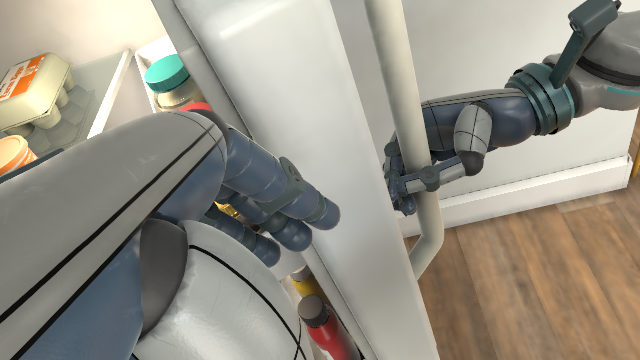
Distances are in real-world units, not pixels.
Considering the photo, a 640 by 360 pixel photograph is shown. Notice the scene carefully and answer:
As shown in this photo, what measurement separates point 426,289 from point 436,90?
0.59m

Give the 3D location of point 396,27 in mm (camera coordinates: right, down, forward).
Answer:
(48, -96, 290)

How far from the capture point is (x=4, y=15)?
82.9 cm

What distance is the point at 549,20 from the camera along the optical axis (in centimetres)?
96.9

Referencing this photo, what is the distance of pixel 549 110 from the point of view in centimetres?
38.2

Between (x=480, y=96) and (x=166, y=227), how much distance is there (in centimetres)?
36.0

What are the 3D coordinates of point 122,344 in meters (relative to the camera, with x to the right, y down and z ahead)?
(-0.029, 0.024, 0.067)

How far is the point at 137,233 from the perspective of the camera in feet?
0.25

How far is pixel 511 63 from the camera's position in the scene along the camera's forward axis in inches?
40.97

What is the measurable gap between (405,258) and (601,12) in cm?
23.5

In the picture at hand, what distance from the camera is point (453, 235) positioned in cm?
143.4

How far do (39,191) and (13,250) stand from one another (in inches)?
0.52

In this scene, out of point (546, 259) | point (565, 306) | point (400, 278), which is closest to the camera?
point (400, 278)

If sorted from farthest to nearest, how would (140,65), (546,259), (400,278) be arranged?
1. (546,259)
2. (140,65)
3. (400,278)

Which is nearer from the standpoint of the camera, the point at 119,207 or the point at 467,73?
the point at 119,207

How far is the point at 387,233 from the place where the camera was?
0.37 metres

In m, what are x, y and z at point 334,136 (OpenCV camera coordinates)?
(0.009, -0.027, 0.283)

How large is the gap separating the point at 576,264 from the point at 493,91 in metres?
1.07

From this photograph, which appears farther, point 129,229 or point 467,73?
point 467,73

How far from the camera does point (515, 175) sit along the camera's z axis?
4.320 feet

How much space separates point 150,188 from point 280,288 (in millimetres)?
32

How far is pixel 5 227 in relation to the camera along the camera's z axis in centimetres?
6.3

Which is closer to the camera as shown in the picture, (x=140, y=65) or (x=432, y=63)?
(x=140, y=65)
